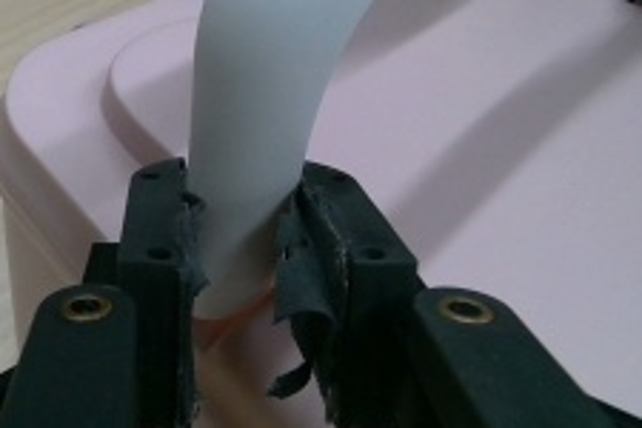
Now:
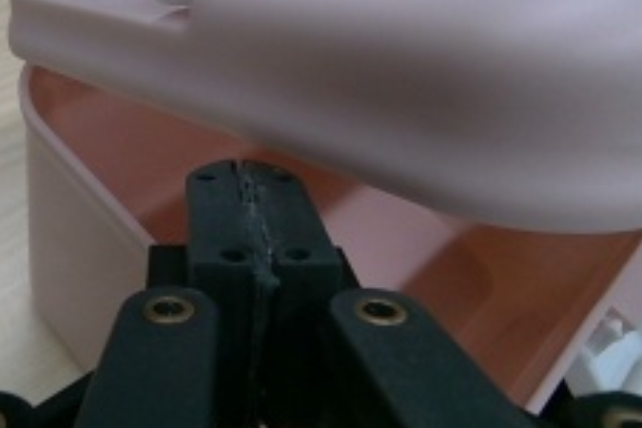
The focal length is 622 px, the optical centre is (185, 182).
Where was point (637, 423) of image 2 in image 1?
on the gripper
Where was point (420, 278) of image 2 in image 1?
hidden
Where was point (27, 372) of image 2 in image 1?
out of view
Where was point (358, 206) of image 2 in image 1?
hidden
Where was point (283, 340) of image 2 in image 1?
on the gripper
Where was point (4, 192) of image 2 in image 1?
out of view
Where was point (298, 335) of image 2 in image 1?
on the gripper
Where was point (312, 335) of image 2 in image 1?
on the gripper
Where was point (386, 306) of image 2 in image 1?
on the gripper
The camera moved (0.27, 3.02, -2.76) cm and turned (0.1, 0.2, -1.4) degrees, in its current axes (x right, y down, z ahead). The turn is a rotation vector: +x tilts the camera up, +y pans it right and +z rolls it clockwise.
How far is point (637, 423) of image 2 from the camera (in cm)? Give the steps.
Match in image 1: it moves with the camera, so can't triangulate
Depth ≈ 5.8 cm
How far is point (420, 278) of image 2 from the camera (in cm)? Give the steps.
Match in image 1: hidden, so can't triangulate
Depth ≈ 31.5 cm
